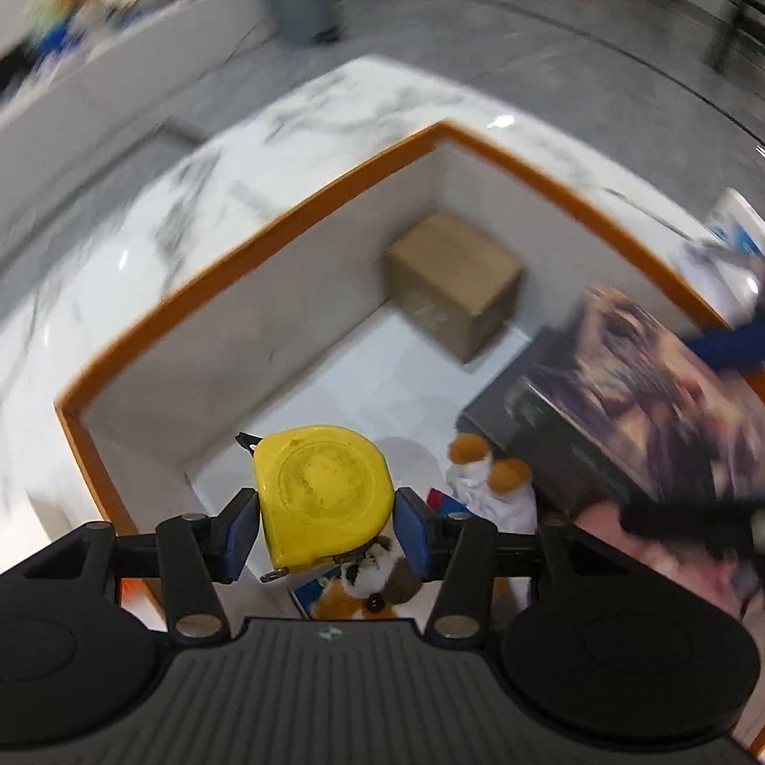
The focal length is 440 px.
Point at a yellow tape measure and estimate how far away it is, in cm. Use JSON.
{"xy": [322, 489], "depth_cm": 13.8}
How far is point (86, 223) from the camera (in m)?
1.006
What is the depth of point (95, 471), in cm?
14.0
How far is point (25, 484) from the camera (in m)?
0.253
